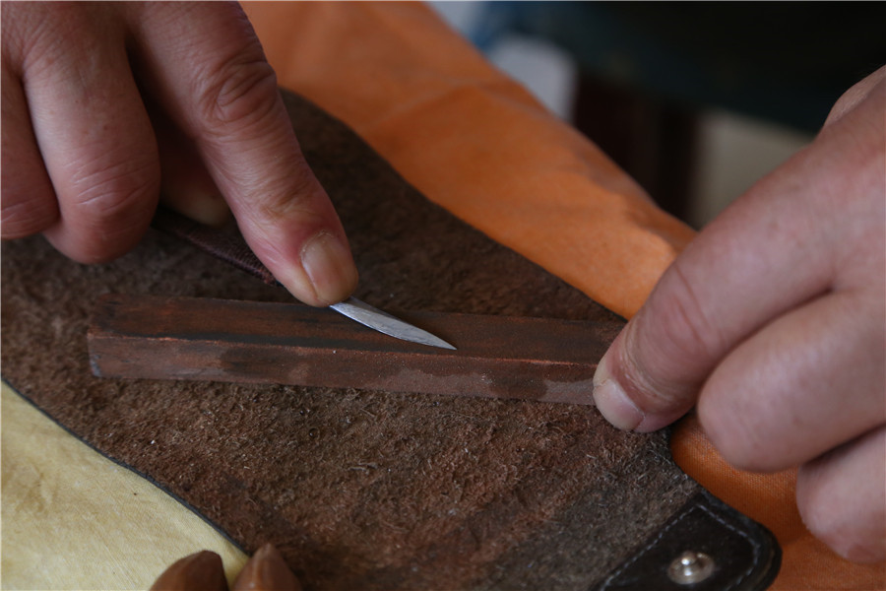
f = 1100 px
sensor-to-carving knife at (x=250, y=265) distance: 7.6 inches
